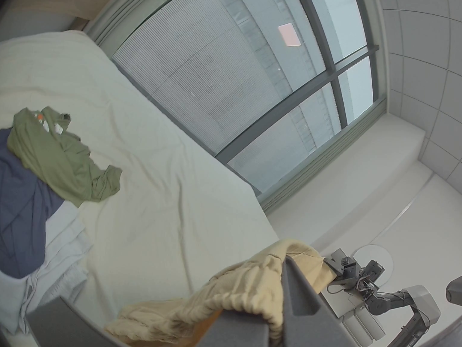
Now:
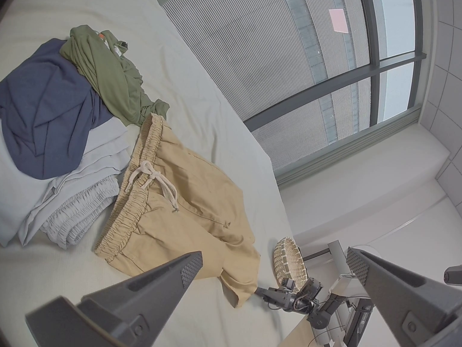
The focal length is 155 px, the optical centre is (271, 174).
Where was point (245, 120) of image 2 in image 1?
[218, 153]
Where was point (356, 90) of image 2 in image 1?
[322, 97]
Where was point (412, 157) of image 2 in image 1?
[392, 147]
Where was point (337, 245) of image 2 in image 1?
[340, 253]
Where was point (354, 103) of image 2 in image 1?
[323, 108]
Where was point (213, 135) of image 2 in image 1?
[178, 184]
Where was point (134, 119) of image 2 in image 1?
[86, 196]
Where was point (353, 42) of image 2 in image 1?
[308, 52]
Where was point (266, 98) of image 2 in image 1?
[235, 125]
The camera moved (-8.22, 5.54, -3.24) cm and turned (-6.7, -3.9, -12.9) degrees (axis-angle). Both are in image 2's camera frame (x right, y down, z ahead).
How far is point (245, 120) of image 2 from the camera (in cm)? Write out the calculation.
Same point in image 1: (218, 153)
Lens distortion: small
Without the rotation = (218, 153) rotated by (6.7, 3.9, 12.9) degrees = (236, 125)
Parallax in x = 236 - 245 = -9 px, too small to triangulate
Estimated depth ≈ 167.1 cm
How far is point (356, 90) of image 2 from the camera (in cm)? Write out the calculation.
Same point in image 1: (322, 97)
Lens distortion: too large to triangulate
Estimated depth ≈ 161.5 cm
